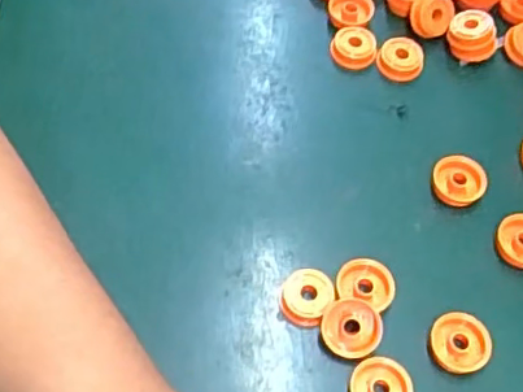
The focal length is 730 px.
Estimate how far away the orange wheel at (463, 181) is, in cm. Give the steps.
Opposite edges: (431, 181), (488, 181)
True size ≈ 2.9 cm
Size in pixels = 488 - 431 = 57 px
Distance from the camera = focal length * true size / size in pixels = 730 * 2.9 / 57 = 37.1 cm
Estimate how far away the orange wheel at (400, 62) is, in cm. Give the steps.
Opposite edges: (375, 59), (424, 59)
True size ≈ 2.7 cm
Size in pixels = 424 - 375 = 49 px
Distance from the camera = focal length * true size / size in pixels = 730 * 2.7 / 49 = 40.2 cm
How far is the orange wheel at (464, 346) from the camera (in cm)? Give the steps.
Opposite edges: (428, 343), (493, 343)
True size ≈ 2.8 cm
Size in pixels = 493 - 428 = 65 px
Distance from the camera = focal length * true size / size in pixels = 730 * 2.8 / 65 = 31.4 cm
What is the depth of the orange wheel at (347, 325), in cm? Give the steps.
Opposite edges: (320, 329), (383, 329)
True size ≈ 2.8 cm
Size in pixels = 383 - 320 = 63 px
Distance from the camera = focal length * true size / size in pixels = 730 * 2.8 / 63 = 32.4 cm
